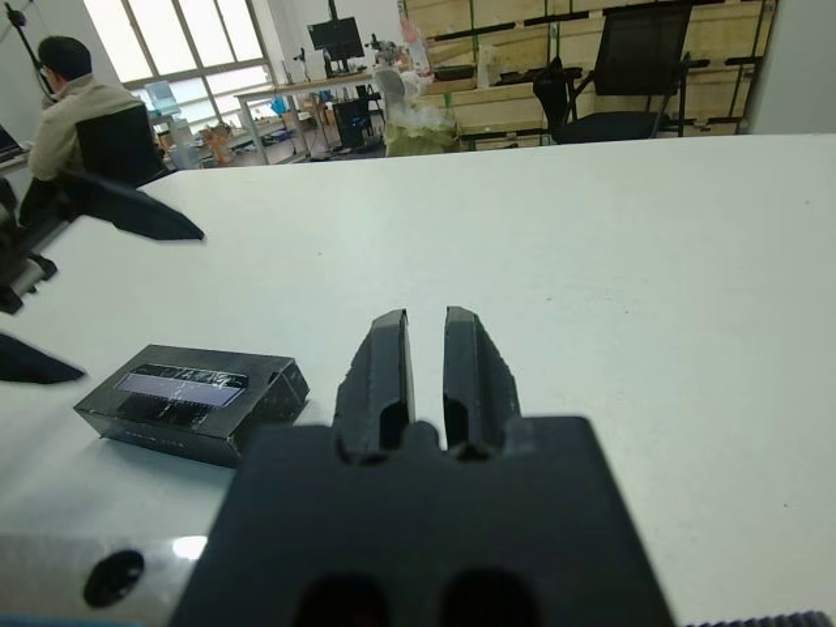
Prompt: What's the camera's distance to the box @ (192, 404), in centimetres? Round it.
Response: 20 cm

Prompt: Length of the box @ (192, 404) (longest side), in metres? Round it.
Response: 0.12 m

